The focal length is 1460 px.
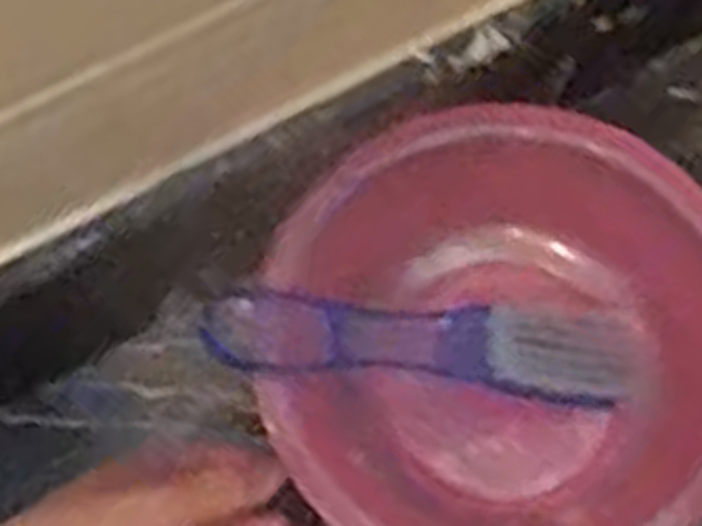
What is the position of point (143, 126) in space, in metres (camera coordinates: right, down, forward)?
(-0.077, -0.050, 0.542)

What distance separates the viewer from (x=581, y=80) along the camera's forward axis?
65.3 centimetres

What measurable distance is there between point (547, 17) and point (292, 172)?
12.7 centimetres

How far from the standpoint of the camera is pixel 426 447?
24.22 inches

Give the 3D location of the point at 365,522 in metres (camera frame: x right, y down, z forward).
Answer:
(0.006, 0.099, 0.562)

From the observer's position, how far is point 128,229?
58.1cm

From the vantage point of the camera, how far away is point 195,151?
571 mm

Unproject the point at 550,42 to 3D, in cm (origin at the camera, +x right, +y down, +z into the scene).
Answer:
(8.5, -9.4, 62.0)

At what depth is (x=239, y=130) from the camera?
0.574m

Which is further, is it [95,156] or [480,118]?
[480,118]

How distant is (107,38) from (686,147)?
30.6 cm

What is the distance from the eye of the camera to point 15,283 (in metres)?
0.576

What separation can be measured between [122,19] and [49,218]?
10.9 cm

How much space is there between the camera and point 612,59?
653 millimetres

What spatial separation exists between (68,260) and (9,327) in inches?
1.45

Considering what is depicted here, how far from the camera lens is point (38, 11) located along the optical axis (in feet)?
1.503

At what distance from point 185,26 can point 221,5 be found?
0.014m

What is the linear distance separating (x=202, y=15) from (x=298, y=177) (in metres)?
0.112

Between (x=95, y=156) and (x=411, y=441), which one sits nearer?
(x=95, y=156)

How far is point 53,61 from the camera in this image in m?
0.485
